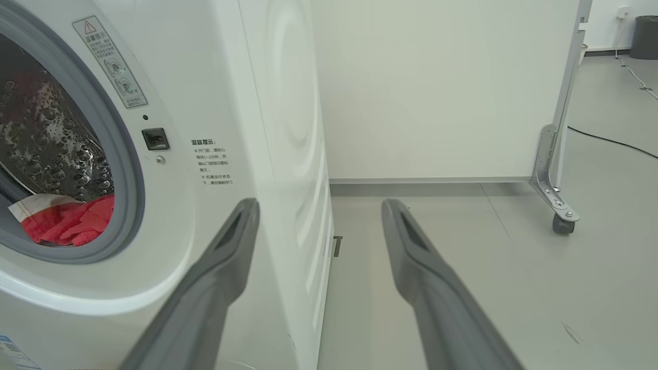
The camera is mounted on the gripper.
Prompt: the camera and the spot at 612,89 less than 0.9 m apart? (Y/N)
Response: N

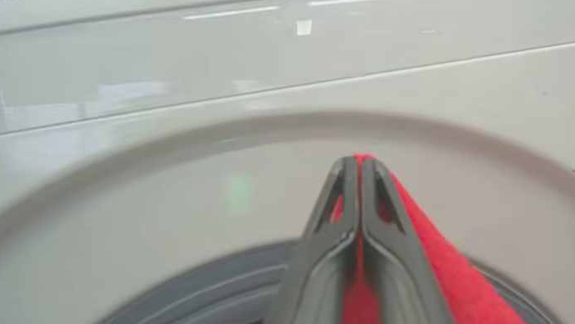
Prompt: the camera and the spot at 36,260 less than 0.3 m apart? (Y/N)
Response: Y

